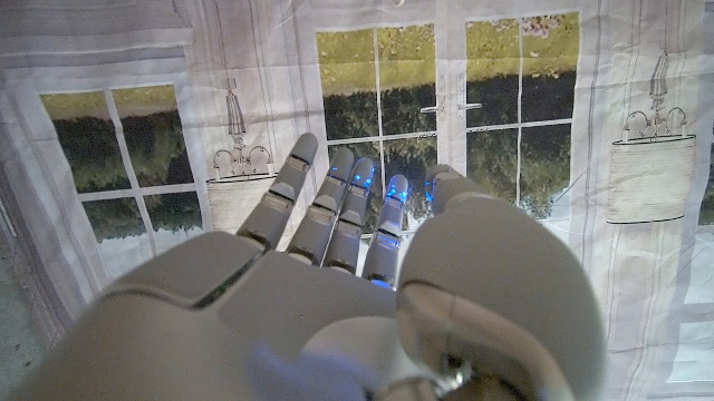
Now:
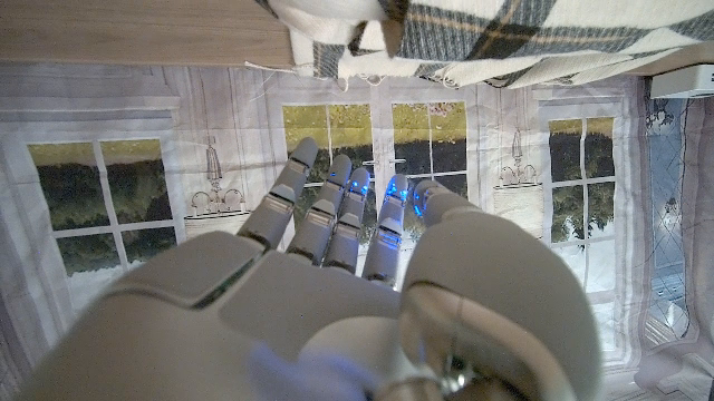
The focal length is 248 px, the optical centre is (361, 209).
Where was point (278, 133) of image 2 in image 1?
[311, 70]
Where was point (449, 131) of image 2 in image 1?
[550, 60]
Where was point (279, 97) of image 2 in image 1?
[311, 20]
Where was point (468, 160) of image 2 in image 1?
[575, 103]
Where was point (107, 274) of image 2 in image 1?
[135, 242]
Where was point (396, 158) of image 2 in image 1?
[468, 103]
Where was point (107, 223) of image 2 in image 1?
[128, 186]
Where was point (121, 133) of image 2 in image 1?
[132, 78]
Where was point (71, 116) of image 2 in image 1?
[79, 59]
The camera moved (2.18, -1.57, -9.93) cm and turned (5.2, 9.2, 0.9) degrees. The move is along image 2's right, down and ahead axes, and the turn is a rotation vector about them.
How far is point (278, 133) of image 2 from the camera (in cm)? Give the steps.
Match in image 1: (311, 70)
Lens distortion: small, but non-square pixels can throw off triangulation
Depth by eye: about 42.3 cm
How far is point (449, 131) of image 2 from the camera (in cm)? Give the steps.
Match in image 1: (550, 60)
Lens distortion: small, but non-square pixels can throw off triangulation
Depth by eye: about 48.0 cm
